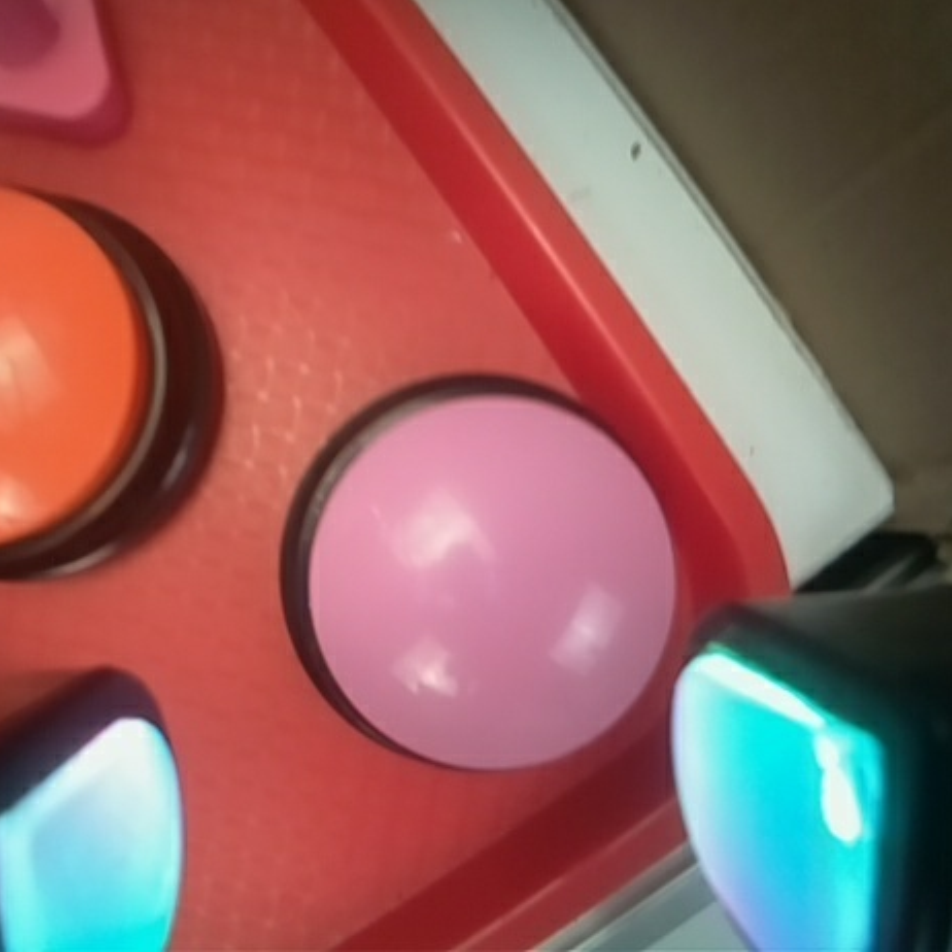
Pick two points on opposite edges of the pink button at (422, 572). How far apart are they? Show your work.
Actual span ≈ 7.6 cm
Edge pixels: (285, 572), (674, 572)
Span in the image = 674 - 285 = 389 px
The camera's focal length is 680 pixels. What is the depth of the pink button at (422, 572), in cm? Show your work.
Distance from the camera = focal length · actual span / span in the image = 680 · 7.6 / 389 = 13.3 cm
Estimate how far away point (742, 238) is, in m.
0.175
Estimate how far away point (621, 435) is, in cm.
16.0
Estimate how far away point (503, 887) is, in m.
0.150
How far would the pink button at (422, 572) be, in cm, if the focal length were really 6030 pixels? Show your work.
Distance from the camera = focal length · actual span / span in the image = 6030 · 7.6 / 389 = 117.8 cm
